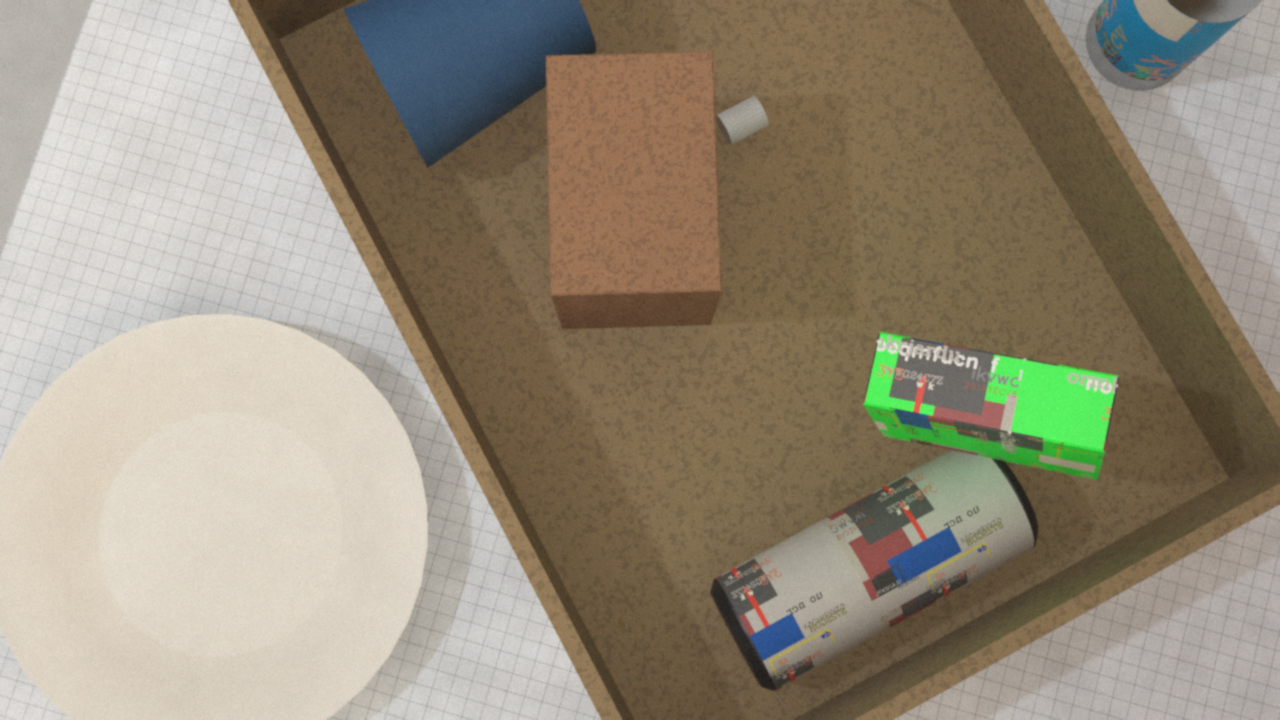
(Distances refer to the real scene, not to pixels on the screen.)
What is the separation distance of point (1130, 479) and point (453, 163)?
0.34 metres

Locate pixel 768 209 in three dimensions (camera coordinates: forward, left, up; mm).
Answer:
(649, -59, 69)

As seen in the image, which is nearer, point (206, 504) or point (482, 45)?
point (482, 45)

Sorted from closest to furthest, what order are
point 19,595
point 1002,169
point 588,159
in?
point 588,159 → point 19,595 → point 1002,169

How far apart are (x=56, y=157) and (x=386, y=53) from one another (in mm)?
186

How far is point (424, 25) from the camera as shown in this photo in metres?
0.58

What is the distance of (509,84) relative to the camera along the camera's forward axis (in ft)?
1.97

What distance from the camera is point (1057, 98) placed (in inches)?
23.76

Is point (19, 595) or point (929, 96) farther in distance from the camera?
point (929, 96)

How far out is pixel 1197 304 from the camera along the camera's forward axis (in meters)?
0.58

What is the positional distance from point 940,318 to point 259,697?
1.134ft

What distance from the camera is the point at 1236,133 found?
65.7cm

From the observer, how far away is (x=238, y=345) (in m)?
0.62

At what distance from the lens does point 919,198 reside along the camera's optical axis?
2.130ft

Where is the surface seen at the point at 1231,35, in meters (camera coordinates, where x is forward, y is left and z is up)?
(0.663, -0.279, 0.153)

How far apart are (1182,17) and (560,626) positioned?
35.3 cm

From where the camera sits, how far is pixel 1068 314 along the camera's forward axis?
64.2 cm
